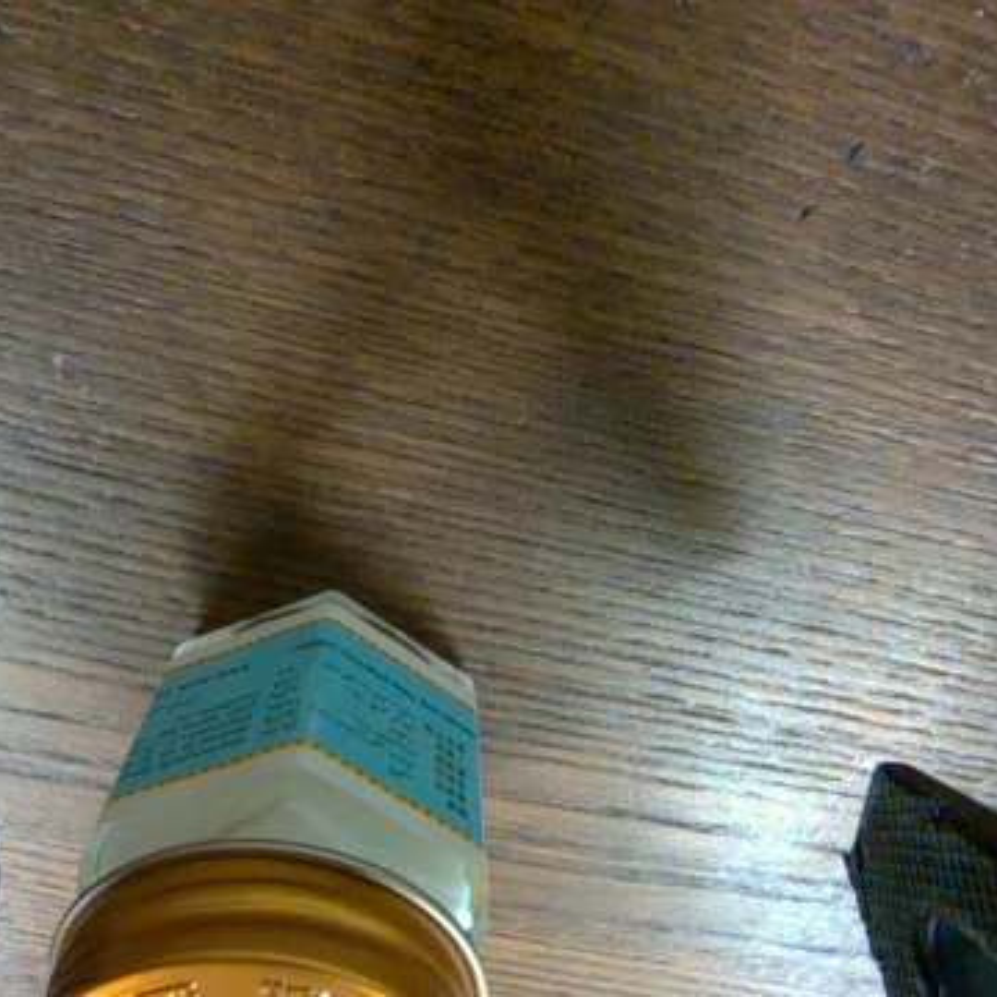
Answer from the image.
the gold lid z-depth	0.070 m
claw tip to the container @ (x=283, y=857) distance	0.024 m
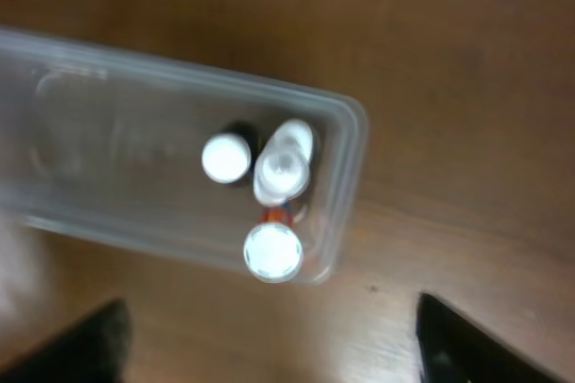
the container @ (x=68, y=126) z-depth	0.344 m
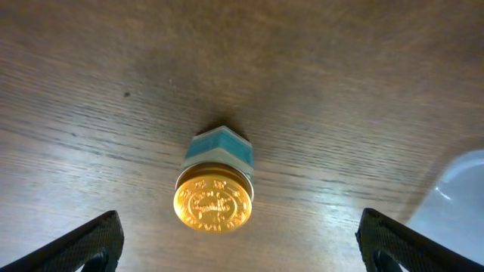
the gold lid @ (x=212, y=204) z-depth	0.119 m
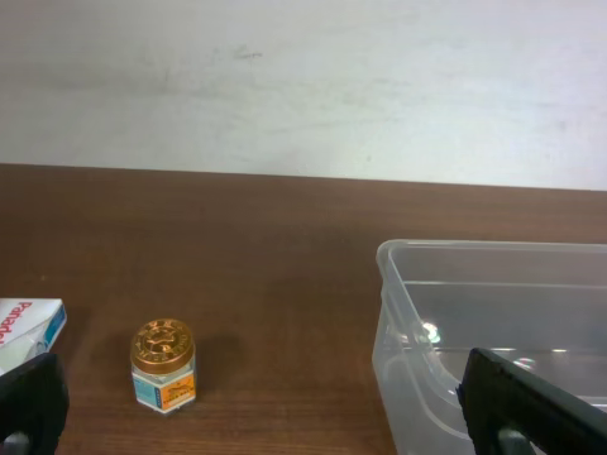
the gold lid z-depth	0.263 m
